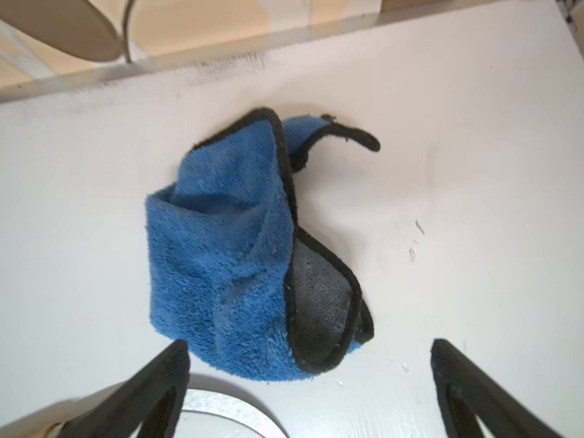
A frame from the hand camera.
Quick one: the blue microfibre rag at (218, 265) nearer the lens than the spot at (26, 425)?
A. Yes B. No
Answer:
A
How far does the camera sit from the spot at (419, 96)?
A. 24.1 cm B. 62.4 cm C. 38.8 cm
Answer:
A
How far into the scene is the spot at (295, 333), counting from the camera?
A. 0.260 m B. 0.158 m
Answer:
B
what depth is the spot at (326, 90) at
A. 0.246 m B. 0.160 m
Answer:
A
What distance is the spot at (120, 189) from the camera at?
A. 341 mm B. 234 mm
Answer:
B
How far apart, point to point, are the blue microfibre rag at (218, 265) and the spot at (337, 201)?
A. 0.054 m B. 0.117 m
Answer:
B
